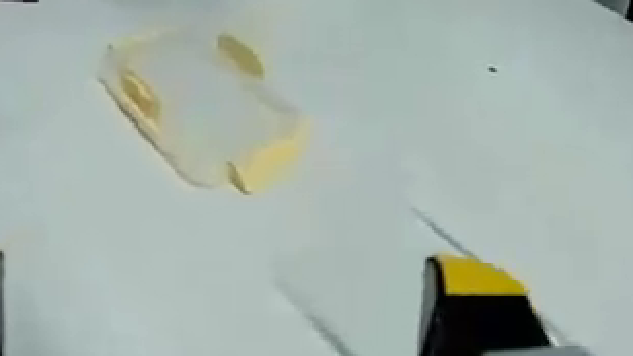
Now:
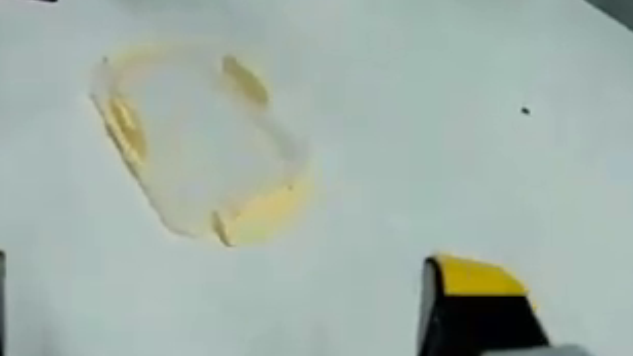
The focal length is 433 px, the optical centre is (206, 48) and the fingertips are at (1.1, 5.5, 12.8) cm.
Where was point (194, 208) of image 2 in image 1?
[208, 164]
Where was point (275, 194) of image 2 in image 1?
[279, 150]
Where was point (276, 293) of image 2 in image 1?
[290, 230]
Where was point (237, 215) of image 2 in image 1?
[248, 167]
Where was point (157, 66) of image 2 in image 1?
[160, 48]
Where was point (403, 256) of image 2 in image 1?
[395, 199]
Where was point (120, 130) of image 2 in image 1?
[133, 103]
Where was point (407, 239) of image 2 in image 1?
[398, 186]
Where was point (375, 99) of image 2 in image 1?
[358, 69]
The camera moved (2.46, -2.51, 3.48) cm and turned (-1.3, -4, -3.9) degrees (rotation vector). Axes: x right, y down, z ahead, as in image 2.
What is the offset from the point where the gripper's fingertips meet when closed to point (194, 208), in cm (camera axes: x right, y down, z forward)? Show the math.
In image 1: (208, 164)
Lens distortion: too large to triangulate
Depth: about 25.4 cm
Right of the camera: about -0.8 cm
Down from the camera: about 9.9 cm
From the fingertips = (right, down, depth) - fingertips = (-0.8, 9.9, 25.4) - (1.1, 5.5, 12.8) = (-1.9, 4.4, 12.6) cm
Between the fingers? no
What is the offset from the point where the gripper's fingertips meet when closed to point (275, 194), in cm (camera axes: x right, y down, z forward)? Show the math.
In image 1: (279, 150)
Lens distortion: too large to triangulate
Depth: about 26.1 cm
Right of the camera: about 4.4 cm
Down from the camera: about 9.3 cm
From the fingertips = (right, down, depth) - fingertips = (4.4, 9.3, 26.1) - (1.1, 5.5, 12.8) = (3.3, 3.8, 13.3) cm
Between the fingers? no
